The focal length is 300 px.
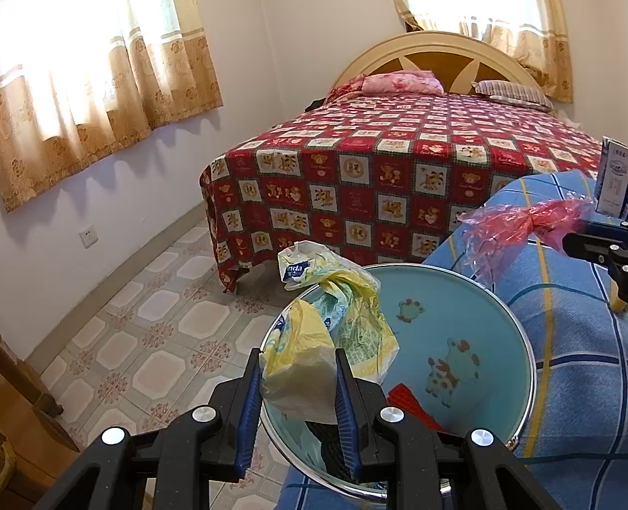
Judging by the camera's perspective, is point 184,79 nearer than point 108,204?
No

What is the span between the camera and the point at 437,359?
1.059 ft

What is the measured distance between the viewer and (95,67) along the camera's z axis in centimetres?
98.3

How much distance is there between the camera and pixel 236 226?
103.4 centimetres

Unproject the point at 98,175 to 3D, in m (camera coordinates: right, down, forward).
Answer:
(-1.083, -0.435, 1.222)

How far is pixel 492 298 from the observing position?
236mm

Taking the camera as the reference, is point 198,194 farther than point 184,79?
Yes

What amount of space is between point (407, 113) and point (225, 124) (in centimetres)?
146.7

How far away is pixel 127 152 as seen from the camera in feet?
4.48

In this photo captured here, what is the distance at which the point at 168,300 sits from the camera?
1283mm

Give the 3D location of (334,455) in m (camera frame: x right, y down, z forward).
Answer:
(0.026, 0.220, 0.283)

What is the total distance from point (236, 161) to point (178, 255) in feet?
3.11

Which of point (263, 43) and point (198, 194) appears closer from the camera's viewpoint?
point (198, 194)

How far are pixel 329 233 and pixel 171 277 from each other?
3.114 feet

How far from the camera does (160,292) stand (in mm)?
1348

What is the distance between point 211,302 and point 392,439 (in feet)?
4.14

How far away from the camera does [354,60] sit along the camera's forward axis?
88.40 inches

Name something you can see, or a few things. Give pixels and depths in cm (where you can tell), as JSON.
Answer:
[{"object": "blue checked cloth", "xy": [592, 403]}, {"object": "white carton", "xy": [614, 176]}, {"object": "crumpled yellow plastic bag", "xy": [326, 334], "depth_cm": 10.8}, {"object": "pink plastic bag", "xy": [523, 220], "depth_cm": 31.5}, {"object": "round light-blue basin", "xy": [469, 314], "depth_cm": 26.7}, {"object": "red patchwork cover", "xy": [395, 166], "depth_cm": 71.7}]
